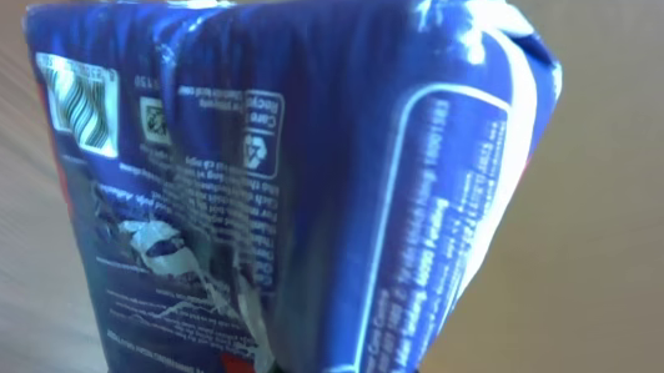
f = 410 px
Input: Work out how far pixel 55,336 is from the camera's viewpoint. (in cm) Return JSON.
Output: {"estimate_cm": 33.7}
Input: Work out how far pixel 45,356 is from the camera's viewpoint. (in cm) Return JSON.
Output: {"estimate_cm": 32.8}
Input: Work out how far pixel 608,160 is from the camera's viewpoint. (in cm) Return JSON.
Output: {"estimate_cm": 35.8}
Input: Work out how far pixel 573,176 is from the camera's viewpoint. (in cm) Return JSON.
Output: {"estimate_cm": 38.3}
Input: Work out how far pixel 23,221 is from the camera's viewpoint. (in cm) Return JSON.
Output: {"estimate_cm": 35.3}
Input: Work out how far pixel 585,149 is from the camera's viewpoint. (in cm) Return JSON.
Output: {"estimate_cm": 36.1}
